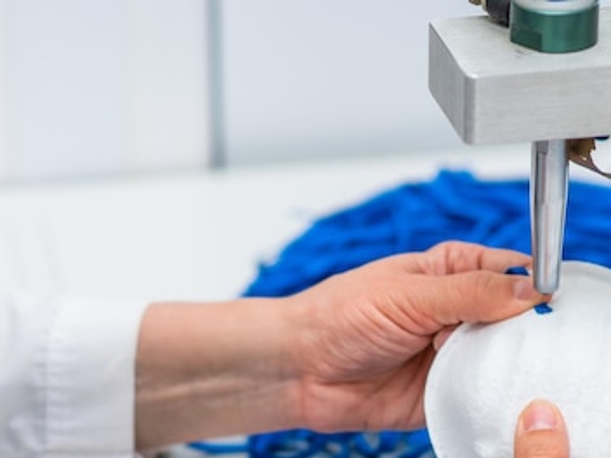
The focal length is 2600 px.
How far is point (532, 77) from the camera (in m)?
0.971
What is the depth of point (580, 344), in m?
1.067
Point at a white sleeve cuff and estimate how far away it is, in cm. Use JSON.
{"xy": [92, 398], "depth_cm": 123.1}
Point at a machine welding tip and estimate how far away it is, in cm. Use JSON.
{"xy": [547, 210], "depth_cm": 103.3}
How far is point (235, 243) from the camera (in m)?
1.471
